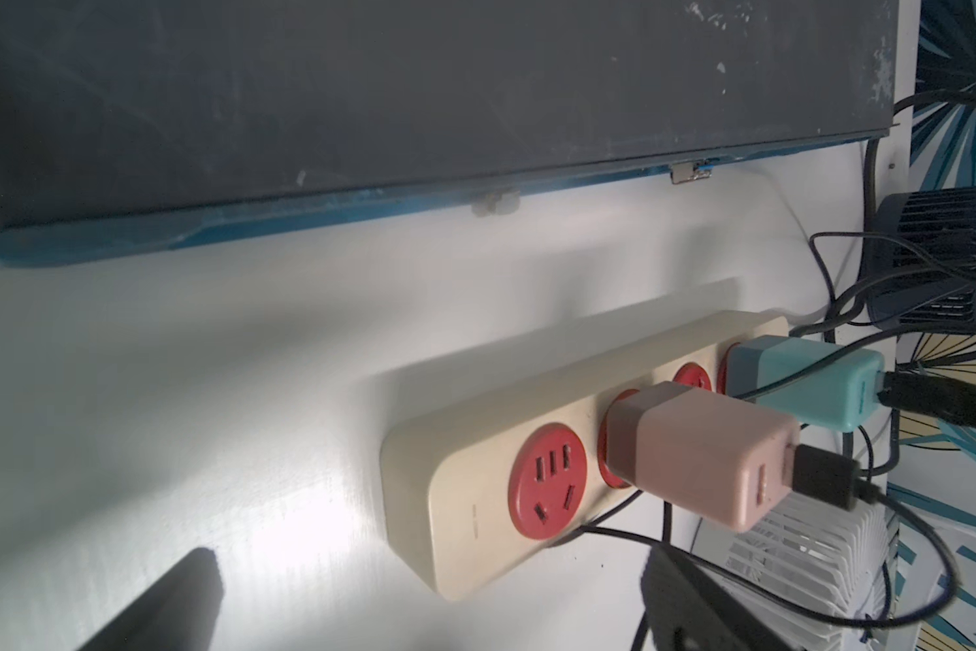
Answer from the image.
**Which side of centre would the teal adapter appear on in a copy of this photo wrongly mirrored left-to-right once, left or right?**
left

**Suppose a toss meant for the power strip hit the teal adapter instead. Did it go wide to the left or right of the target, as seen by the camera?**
right

